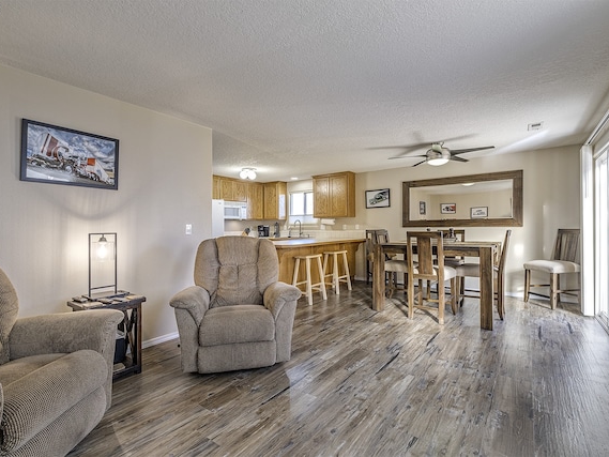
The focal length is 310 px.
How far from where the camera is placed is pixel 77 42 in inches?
71.7

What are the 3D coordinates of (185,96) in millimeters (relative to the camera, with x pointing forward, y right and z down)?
(2614, -1035, -1143)

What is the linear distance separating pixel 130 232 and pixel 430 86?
9.55 ft

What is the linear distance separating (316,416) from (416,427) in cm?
56

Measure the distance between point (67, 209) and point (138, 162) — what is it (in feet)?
2.40

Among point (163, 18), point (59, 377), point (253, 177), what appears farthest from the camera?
point (253, 177)

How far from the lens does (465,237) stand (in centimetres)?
528

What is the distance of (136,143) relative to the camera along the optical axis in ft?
9.24

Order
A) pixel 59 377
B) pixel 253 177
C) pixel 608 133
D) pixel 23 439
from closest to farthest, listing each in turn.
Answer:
pixel 23 439
pixel 59 377
pixel 608 133
pixel 253 177

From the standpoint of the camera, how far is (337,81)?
2.40m

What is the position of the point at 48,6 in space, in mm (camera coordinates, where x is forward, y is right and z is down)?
(1523, -1319, -1140)

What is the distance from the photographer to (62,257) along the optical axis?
2.36 metres

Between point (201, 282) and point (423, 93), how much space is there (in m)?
2.55

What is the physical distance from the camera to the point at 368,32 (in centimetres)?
180

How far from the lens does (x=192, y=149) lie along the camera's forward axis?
3300 mm

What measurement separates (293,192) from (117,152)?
508cm

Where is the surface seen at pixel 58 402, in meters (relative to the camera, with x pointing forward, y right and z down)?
(1.26, -1.05, 0.74)

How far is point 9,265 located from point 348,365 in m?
2.62

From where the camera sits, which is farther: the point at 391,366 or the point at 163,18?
the point at 391,366

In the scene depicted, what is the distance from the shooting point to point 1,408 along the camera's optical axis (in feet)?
3.60

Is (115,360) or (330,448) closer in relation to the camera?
(330,448)

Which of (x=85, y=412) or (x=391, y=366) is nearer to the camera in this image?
(x=85, y=412)

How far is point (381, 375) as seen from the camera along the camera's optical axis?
234 centimetres
